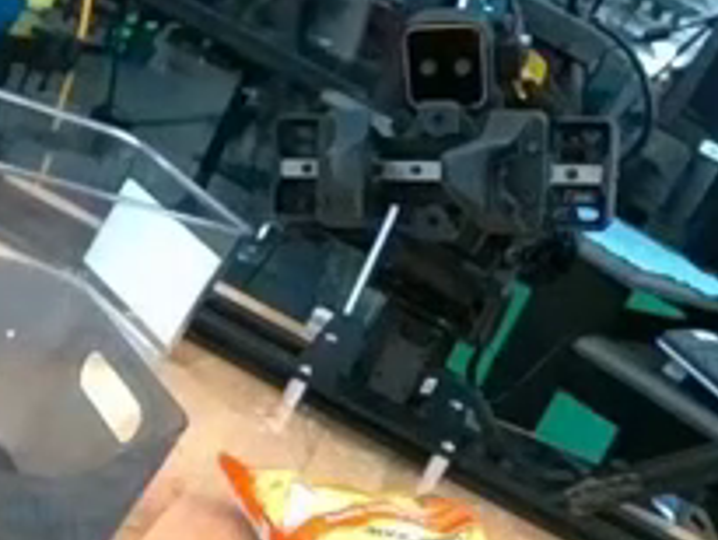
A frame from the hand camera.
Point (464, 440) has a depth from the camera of 77.2 centimeters.
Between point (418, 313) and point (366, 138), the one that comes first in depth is point (366, 138).
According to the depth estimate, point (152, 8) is 360.2 centimeters from the camera.
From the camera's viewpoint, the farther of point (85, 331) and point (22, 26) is point (22, 26).
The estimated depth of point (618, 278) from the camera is 112.7 centimeters.
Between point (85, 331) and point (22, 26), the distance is 189.6 centimeters.
